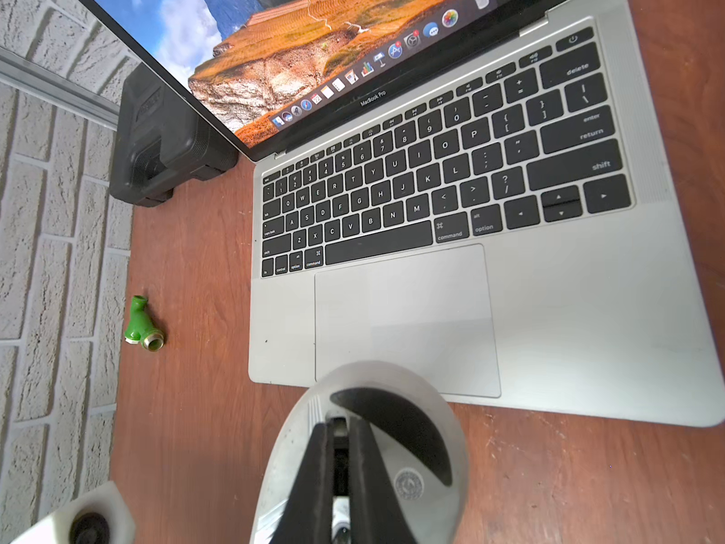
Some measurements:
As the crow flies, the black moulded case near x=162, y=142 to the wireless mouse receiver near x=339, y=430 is 14.7 in.
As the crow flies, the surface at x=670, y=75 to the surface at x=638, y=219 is 2.8 in.
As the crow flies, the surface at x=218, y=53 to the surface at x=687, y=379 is 13.0 in.
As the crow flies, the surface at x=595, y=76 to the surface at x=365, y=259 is 6.7 in.
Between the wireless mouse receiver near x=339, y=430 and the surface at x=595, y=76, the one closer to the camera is the wireless mouse receiver near x=339, y=430.
